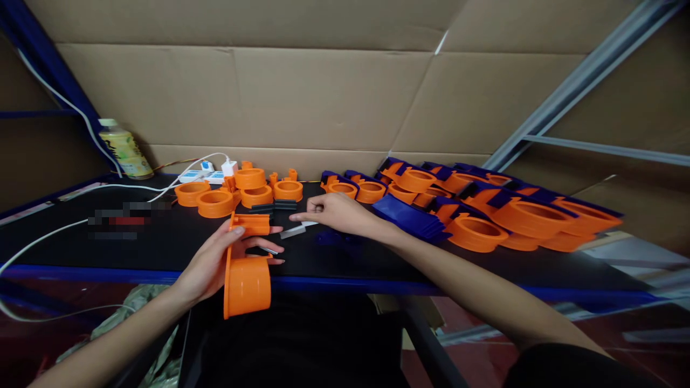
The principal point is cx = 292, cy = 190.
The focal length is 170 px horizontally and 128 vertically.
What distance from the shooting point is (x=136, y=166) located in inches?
18.87

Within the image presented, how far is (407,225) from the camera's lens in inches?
13.63

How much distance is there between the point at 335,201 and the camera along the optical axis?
0.263 m

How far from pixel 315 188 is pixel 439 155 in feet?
1.252

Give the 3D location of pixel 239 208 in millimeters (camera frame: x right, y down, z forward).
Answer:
(-131, 59, 428)

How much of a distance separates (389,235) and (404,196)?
0.286 m

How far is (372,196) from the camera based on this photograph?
45.4 cm

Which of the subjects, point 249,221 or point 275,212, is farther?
point 275,212

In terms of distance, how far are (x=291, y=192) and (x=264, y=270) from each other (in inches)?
10.39

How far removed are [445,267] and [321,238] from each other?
0.559 feet

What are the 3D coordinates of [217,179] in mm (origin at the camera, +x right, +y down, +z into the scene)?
(-212, -39, 489)

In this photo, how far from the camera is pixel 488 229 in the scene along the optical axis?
338 mm

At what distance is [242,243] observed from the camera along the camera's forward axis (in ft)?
0.879

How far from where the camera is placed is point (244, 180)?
0.417 meters

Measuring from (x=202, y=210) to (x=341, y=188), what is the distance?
338 millimetres

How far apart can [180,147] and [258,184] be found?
30.9 centimetres

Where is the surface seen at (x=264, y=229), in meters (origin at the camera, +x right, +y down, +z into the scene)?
(-0.042, 0.078, 0.260)

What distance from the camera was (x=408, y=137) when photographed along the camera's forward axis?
0.472 metres

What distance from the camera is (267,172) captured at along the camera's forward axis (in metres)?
0.553
